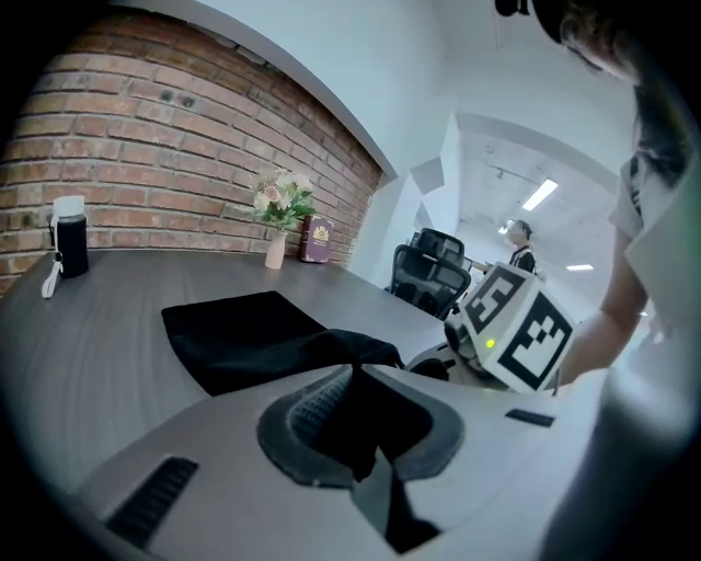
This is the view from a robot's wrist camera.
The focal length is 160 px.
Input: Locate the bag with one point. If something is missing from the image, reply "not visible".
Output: column 252, row 334
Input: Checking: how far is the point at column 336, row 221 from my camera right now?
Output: 91.4 cm
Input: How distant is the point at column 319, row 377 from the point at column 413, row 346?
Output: 35.9 cm
